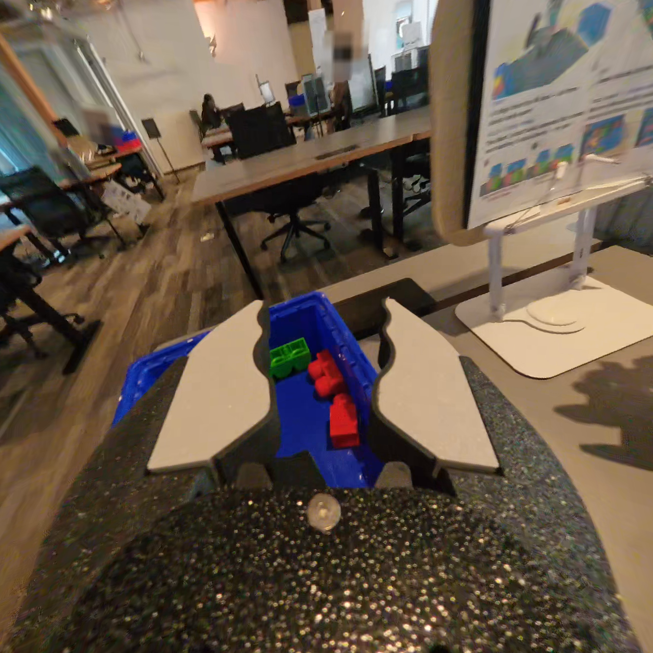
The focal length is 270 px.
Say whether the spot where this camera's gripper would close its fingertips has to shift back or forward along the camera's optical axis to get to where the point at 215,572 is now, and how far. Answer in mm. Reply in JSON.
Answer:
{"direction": "back", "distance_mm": 101}

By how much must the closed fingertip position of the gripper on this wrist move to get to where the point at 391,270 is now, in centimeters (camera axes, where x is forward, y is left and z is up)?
(43.5, -13.8, 10.7)

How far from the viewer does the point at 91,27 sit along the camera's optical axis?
4.533 meters

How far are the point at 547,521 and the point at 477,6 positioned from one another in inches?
13.26

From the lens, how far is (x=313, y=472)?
0.295 m

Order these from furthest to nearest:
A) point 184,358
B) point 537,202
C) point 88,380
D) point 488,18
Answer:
point 88,380 > point 537,202 > point 488,18 > point 184,358

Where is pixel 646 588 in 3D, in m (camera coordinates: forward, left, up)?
(0.206, -0.240, -0.196)

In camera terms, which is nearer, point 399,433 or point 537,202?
point 399,433

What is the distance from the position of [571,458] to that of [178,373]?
14.43 inches

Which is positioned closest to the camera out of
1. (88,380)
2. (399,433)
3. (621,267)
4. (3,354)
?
(399,433)

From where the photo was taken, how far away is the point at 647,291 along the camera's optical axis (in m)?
0.405

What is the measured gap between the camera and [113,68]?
483.6cm

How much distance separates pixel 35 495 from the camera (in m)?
1.202

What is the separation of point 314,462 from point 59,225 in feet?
13.876

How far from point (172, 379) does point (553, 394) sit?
0.402 m

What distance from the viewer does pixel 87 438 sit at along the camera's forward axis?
54.10 inches

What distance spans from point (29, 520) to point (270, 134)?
8.753 feet

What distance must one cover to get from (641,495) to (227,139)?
4.051 metres

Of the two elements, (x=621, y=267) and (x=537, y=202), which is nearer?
(x=537, y=202)

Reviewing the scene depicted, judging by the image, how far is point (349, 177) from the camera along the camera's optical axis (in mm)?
1543

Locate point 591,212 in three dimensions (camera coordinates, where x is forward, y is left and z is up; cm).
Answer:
(37.3, -36.0, 15.6)

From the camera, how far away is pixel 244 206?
4.999 feet

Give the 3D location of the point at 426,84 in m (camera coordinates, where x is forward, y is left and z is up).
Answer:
(2.022, -0.739, 1.786)

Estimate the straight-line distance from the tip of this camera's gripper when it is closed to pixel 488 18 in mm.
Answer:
273

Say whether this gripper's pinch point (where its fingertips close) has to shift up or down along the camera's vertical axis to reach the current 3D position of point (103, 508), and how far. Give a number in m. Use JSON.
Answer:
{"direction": "down", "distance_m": 0.046}

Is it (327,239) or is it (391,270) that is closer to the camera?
(391,270)

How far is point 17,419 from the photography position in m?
1.582
